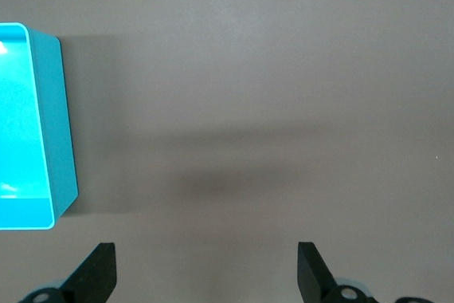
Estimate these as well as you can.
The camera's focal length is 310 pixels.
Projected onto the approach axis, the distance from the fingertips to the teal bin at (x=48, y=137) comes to 0.326m.
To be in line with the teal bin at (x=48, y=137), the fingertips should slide 0.273m to the left.
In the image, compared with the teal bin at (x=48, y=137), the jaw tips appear lower.
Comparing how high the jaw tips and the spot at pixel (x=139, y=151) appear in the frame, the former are lower.
